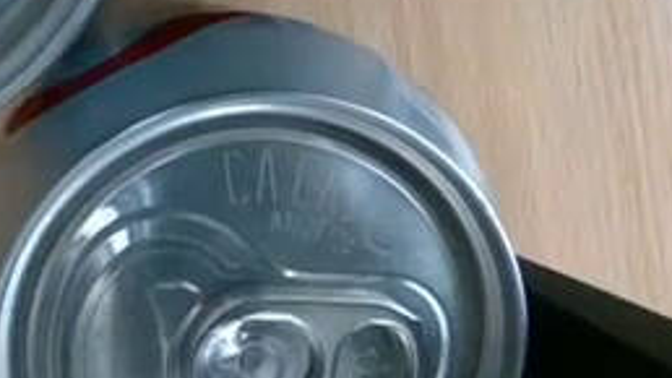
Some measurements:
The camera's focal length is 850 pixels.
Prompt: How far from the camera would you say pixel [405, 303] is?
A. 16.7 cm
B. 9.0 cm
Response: B

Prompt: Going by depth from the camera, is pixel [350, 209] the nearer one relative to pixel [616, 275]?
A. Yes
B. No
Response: A

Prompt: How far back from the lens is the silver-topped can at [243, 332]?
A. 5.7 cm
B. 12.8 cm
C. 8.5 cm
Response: C

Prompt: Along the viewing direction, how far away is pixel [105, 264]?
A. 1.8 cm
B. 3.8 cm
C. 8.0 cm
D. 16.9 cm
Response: C

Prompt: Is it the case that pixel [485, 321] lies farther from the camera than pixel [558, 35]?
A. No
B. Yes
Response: A

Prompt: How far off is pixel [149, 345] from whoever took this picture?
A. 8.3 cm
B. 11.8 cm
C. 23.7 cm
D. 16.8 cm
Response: A

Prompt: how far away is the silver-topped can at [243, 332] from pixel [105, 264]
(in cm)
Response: 1.5 cm

